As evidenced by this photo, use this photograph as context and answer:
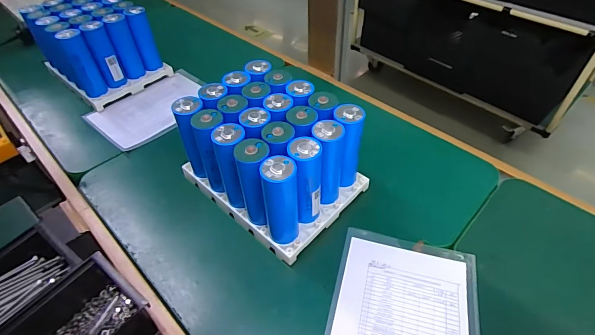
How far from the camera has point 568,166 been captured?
2255 millimetres

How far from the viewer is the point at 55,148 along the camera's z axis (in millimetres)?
624

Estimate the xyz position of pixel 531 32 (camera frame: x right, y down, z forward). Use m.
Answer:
(1.101, -0.638, 1.597)

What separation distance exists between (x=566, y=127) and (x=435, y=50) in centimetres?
101.7

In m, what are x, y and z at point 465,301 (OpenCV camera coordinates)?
(0.201, 0.160, 0.416)

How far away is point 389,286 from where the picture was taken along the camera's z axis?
432mm

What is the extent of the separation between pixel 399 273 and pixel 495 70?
5.686ft

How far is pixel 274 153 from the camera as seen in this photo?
1.315ft

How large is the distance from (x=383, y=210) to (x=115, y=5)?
24.92 inches

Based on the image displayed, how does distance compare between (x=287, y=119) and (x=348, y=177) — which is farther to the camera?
(x=348, y=177)

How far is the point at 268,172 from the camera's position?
368 millimetres

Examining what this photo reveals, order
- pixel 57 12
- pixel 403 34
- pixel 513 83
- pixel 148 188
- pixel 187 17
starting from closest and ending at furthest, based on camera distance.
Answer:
pixel 148 188, pixel 57 12, pixel 187 17, pixel 513 83, pixel 403 34

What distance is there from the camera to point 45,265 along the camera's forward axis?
47.3 cm

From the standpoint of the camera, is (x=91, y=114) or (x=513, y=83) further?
(x=513, y=83)

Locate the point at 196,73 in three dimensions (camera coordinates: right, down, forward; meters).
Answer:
(-0.225, -0.211, 0.778)

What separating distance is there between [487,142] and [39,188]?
6.094ft

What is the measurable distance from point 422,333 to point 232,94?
372 mm

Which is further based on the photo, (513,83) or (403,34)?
(403,34)

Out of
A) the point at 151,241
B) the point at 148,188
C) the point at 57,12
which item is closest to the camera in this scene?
the point at 151,241

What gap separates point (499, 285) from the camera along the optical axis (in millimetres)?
427

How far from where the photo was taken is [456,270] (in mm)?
444

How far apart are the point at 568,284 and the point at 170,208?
54.0 centimetres

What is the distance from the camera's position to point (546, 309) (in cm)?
40.5
